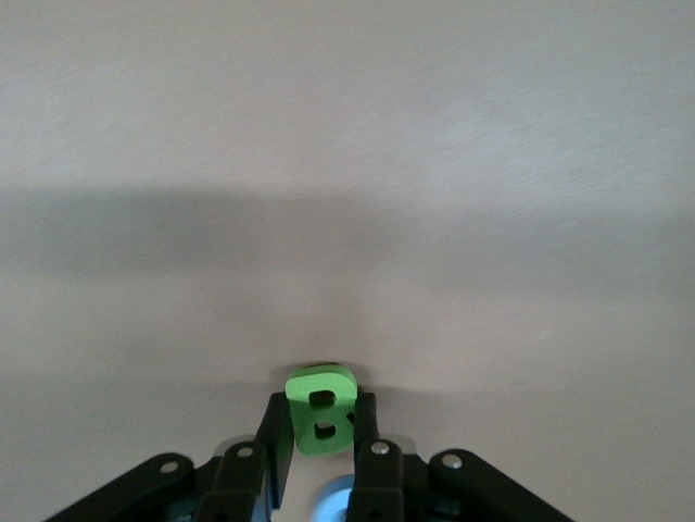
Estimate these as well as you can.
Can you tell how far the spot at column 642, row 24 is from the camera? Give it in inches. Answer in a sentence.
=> The spot at column 642, row 24 appears at a camera distance of 5.7 in.
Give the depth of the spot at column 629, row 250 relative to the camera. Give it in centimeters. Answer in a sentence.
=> The distance between the lens and the spot at column 629, row 250 is 15.7 cm.
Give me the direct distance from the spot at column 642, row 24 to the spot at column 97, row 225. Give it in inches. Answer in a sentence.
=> The distance from the spot at column 642, row 24 to the spot at column 97, row 225 is 8.1 in.
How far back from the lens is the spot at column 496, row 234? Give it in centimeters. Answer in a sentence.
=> The distance from the camera to the spot at column 496, row 234 is 15.5 cm.
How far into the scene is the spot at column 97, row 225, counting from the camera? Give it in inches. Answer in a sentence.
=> Along the camera's viewing axis, the spot at column 97, row 225 is 6.0 in out.
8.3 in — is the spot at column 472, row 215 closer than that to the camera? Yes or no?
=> Yes
